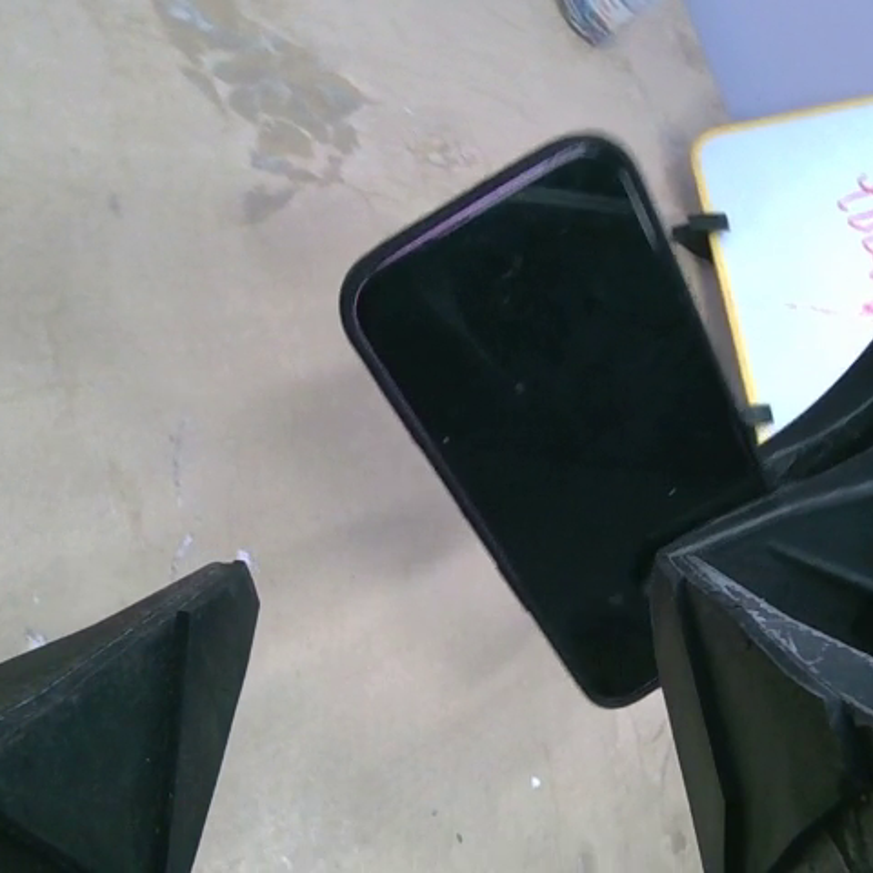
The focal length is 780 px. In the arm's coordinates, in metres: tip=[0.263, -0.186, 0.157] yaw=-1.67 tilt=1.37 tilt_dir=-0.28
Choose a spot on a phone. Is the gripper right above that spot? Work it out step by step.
Phone: pixel (524, 326)
Going straight down, the gripper lands at: (157, 679)
Offset right in the picture: about 0.012 m
Offset up in the picture: about 0.059 m
Picture right, in the arm's axes = (cos(yaw), sin(yaw)) = (cos(-1.67), sin(-1.67)) = (-0.099, -0.995)
Picture up, in the arm's axes = (-sin(yaw), cos(yaw)) = (0.995, -0.099)
Move = offset right * picture right + offset up * picture up = 0.012 * (-0.099, -0.995) + 0.059 * (0.995, -0.099) = (0.058, -0.018) m
Target = tip + move = (0.263, -0.186) + (0.058, -0.018) = (0.321, -0.204) m
Length of the move = sqrt(0.058^2 + (-0.018)^2) = 0.061 m
Lined up (within 0.02 m)? 0.061 >= 0.02, so no
